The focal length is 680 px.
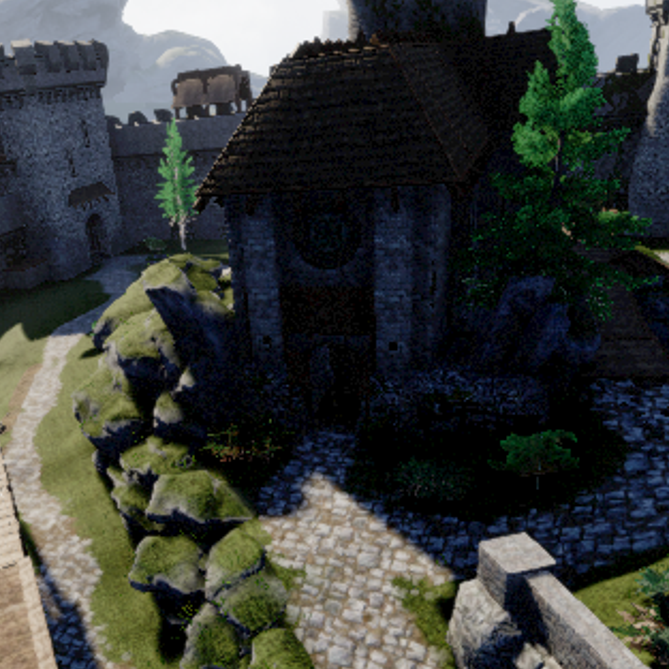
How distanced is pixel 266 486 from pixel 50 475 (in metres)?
10.4

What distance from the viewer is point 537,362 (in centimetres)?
1926

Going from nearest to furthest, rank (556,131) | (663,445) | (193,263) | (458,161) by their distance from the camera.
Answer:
(663,445)
(458,161)
(556,131)
(193,263)

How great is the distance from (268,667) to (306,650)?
4.06 feet

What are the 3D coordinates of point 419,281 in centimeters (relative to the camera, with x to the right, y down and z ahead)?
(209, -137, 1970)

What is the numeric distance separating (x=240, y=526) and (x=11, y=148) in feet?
148

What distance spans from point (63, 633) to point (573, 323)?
16.1 meters

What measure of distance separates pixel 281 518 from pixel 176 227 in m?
52.1

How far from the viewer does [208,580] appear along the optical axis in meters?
15.8

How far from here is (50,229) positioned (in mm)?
52928

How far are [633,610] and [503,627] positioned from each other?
96.2 inches

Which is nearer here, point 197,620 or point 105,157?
point 197,620

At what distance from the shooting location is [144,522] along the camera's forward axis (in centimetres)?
1917

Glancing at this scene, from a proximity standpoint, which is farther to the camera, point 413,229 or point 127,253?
point 127,253

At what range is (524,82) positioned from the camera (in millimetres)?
29164

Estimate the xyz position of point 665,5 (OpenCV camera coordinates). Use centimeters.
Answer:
(1934, -1983, 4948)

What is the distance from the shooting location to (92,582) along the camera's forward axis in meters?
18.7

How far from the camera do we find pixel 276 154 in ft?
64.0

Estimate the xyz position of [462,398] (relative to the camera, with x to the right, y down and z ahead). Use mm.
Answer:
(3336, 1861, 20083)

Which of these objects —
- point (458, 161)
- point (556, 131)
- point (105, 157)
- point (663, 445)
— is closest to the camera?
point (663, 445)

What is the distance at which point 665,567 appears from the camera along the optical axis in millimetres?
14205

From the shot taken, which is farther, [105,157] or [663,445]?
[105,157]

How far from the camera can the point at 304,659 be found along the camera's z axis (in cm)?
1432
